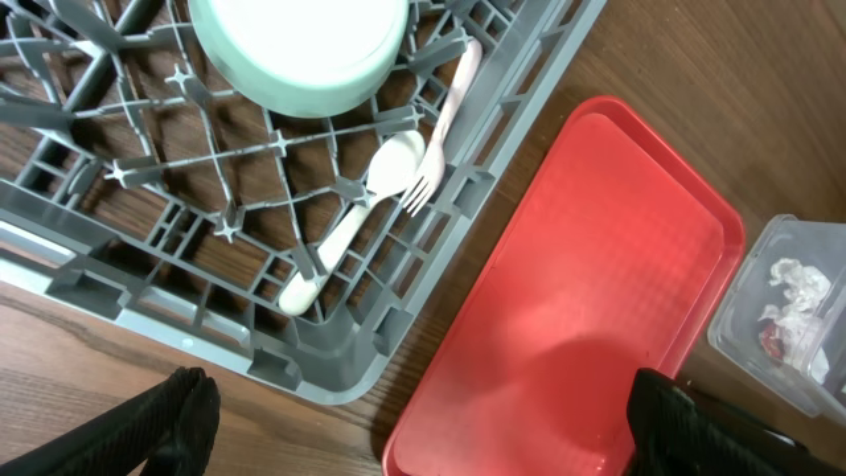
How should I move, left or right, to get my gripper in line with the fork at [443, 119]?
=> Right, as far as I can tell.
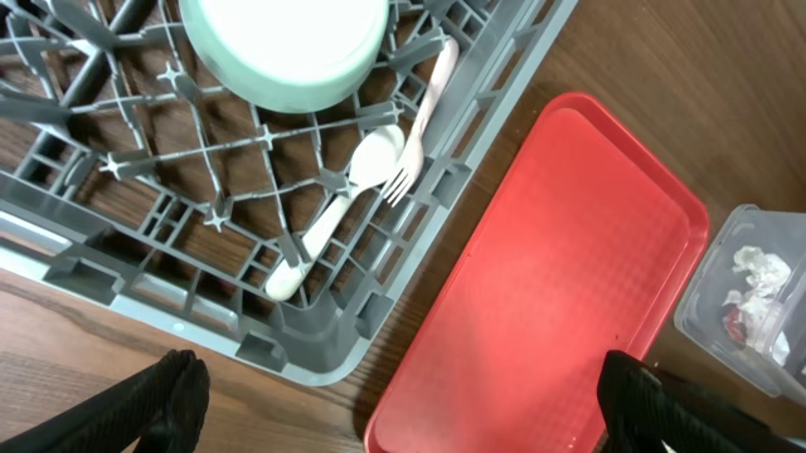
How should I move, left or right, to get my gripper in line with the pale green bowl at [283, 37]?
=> Left, as far as I can tell.
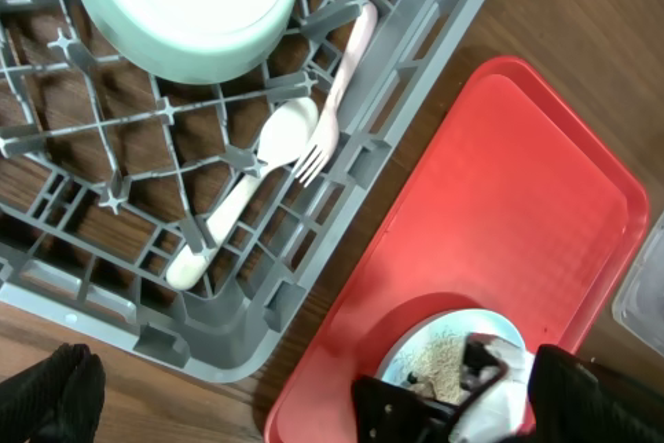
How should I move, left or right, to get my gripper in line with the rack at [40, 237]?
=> Left, as far as I can tell.
